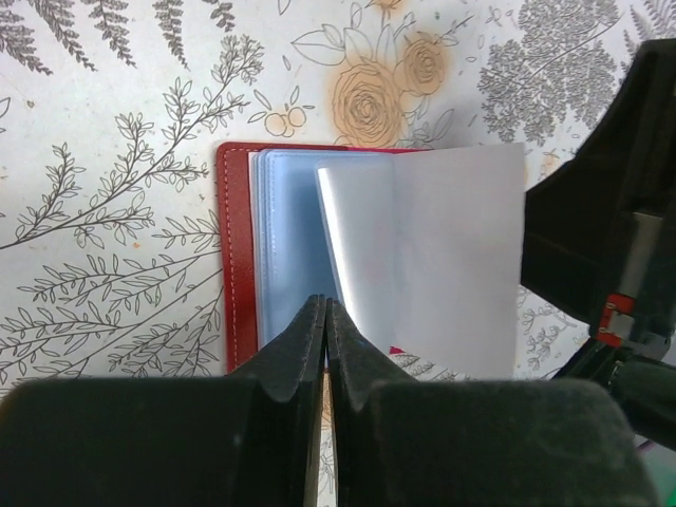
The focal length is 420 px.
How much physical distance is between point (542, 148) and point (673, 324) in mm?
163

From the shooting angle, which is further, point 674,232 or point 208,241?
point 208,241

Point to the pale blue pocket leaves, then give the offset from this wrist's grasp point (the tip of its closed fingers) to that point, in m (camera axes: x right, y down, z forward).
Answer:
(284, 227), offset (-0.017, -0.030, 0.018)

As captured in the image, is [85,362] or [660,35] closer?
[85,362]

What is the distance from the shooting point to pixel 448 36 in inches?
8.32

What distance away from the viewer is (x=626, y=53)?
0.983ft

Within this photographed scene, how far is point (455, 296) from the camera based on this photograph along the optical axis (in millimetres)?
169

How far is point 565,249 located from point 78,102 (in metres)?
0.188

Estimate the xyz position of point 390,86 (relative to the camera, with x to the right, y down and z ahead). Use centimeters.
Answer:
(2.9, -8.2, 19.7)

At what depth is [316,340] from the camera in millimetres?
101

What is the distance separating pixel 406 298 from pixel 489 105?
12.9 centimetres

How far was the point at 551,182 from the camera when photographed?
0.166 m

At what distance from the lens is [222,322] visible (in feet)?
0.563

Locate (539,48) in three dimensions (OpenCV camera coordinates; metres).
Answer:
(0.127, -0.127, 0.249)

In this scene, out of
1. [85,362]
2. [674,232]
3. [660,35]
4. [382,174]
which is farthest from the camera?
[660,35]

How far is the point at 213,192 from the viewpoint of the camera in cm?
16.2

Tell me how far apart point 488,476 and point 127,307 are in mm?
150

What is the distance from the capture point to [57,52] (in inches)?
5.13
